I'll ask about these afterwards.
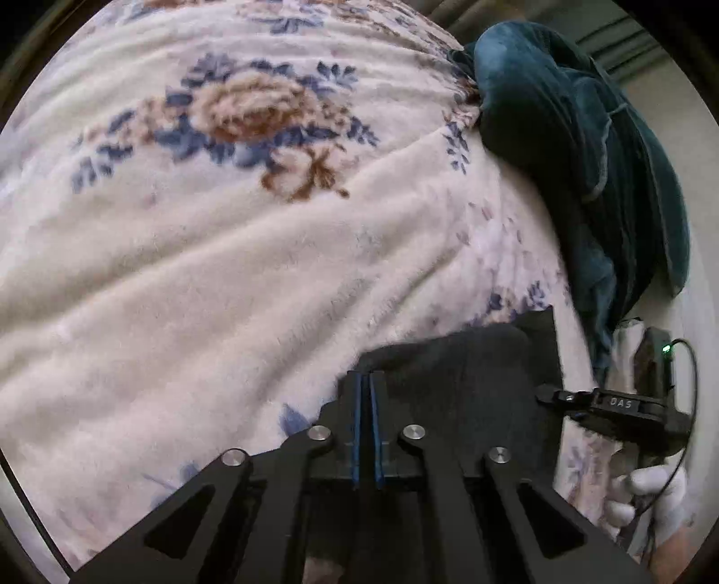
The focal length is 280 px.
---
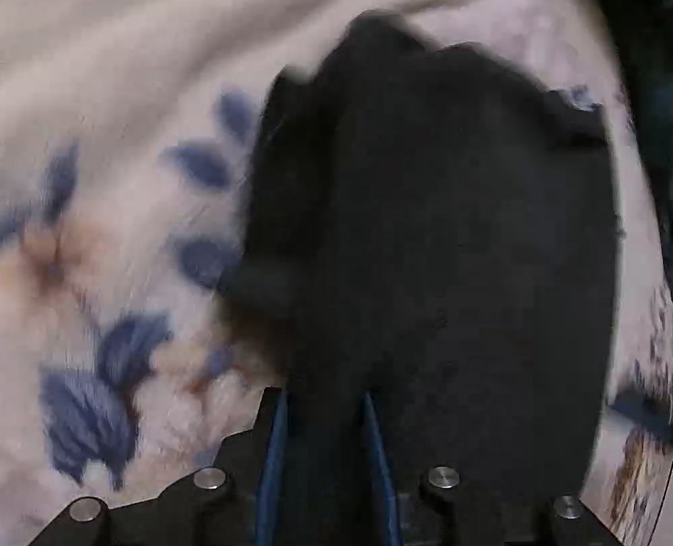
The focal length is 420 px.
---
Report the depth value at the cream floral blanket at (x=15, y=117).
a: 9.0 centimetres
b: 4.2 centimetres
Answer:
a
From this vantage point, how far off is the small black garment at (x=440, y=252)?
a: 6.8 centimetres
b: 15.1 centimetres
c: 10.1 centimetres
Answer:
b
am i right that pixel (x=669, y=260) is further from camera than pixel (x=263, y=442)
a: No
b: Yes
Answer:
b
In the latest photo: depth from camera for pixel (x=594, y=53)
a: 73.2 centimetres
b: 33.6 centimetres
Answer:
b
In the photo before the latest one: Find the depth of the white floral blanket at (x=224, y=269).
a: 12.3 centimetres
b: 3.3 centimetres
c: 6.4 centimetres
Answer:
a
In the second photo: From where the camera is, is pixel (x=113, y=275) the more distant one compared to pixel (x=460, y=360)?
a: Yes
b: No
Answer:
b
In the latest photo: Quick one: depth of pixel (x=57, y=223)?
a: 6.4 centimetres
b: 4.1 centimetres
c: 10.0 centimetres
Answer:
c
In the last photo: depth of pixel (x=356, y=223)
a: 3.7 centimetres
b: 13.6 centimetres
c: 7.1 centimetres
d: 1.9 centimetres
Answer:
b
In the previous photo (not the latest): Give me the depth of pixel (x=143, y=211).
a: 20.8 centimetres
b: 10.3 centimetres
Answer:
b
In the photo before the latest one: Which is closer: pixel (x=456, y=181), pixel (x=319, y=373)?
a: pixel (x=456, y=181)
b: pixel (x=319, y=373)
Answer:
b
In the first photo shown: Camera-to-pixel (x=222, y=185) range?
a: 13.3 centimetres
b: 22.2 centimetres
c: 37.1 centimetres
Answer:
a
